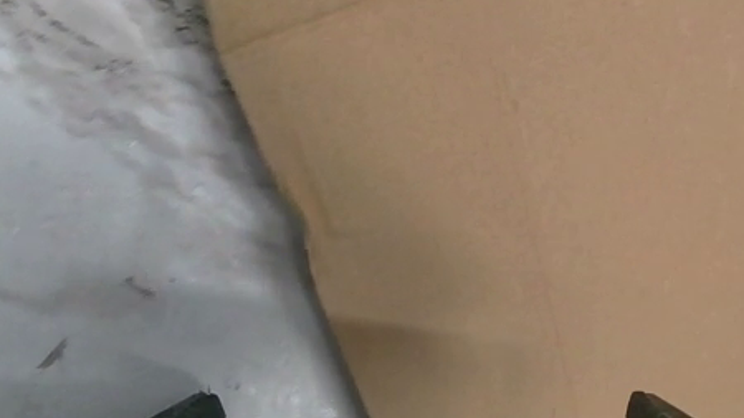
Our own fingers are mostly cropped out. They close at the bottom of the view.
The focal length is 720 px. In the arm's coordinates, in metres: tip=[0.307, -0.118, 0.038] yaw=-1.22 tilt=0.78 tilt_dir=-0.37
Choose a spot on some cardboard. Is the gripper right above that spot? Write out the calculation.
Cardboard: pixel (705, 159)
Where the gripper would land: (367, 369)
Offset right in the image: about 0.110 m
Offset up in the image: about 0.044 m
Image right, in the arm's axes = (cos(yaw), sin(yaw)) = (cos(-1.22), sin(-1.22)) = (0.344, -0.939)
Image up, in the arm's axes = (-sin(yaw), cos(yaw)) = (0.939, 0.344)
Move = offset right * image right + offset up * image up = 0.110 * (0.344, -0.939) + 0.044 * (0.939, 0.344) = (0.079, -0.088) m
New position = tip + move = (0.307, -0.118) + (0.079, -0.088) = (0.386, -0.206) m
Distance to move = sqrt(0.079^2 + (-0.088)^2) = 0.118 m
Lined up (within 0.02 m)? 0.118 >= 0.02, so no
